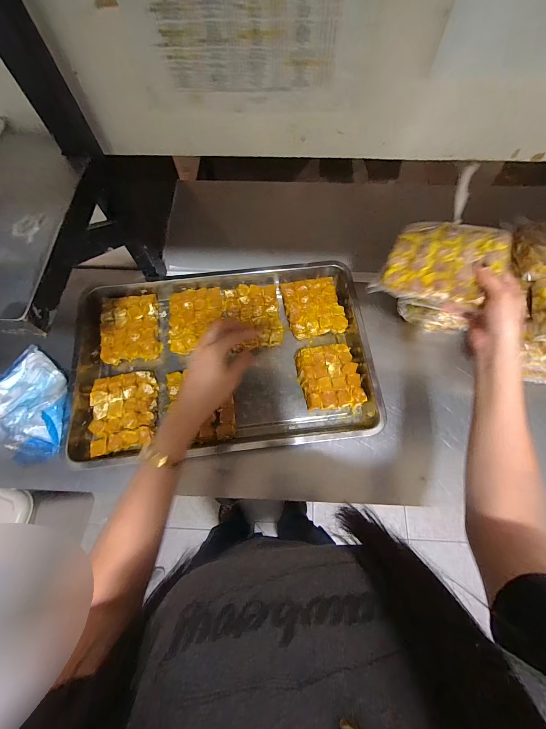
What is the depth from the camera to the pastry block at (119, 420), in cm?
55.6
